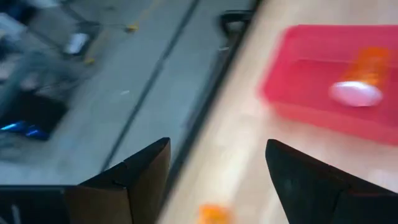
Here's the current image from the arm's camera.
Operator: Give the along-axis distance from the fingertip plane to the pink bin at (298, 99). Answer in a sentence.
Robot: The forward offset of the pink bin at (298, 99) from the gripper's fingertips along the gripper's axis is 20.7 centimetres.
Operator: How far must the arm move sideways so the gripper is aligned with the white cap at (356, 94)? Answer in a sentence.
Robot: Lining my fingers up with the white cap at (356, 94) takes a sideways move of 18.9 centimetres to the right.
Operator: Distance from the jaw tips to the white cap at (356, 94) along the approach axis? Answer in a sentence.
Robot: The fingertips would draw level with the white cap at (356, 94) after a forward move of 15.3 centimetres.
